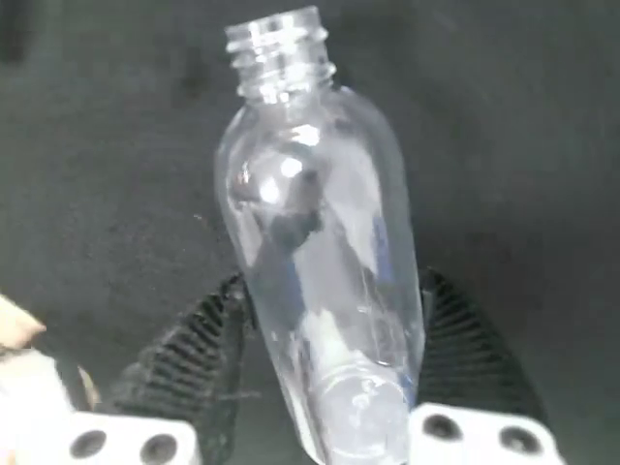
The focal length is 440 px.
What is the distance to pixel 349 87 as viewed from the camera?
0.110m

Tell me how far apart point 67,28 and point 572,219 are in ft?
0.466

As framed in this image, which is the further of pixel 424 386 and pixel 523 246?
pixel 523 246

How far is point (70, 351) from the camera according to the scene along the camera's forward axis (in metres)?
0.176

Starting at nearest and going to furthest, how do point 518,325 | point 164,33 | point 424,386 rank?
point 424,386 < point 164,33 < point 518,325

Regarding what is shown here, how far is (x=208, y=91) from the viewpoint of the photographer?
117mm

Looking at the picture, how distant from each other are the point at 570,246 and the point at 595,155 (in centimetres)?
2.7

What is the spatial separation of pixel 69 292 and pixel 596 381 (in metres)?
0.184

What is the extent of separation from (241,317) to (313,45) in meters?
0.069

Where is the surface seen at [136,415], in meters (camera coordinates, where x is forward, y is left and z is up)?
(0.083, 0.032, -0.035)

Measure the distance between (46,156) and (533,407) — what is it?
14.1 centimetres

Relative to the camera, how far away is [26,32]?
11.5 centimetres

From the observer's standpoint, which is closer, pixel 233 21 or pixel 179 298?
pixel 233 21

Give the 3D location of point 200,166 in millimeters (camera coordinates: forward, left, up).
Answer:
(128, 31, 18)

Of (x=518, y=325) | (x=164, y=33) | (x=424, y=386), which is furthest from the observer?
(x=518, y=325)

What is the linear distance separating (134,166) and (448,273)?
99 mm

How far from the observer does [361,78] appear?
0.360 ft

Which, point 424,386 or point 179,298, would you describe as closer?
point 424,386

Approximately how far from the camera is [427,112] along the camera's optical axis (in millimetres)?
112

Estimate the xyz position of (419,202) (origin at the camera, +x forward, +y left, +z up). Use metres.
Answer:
(0.124, -0.032, 0.007)

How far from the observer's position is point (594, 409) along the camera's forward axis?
0.499 feet

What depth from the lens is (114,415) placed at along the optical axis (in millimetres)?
81

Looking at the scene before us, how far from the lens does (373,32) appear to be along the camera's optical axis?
0.342 feet
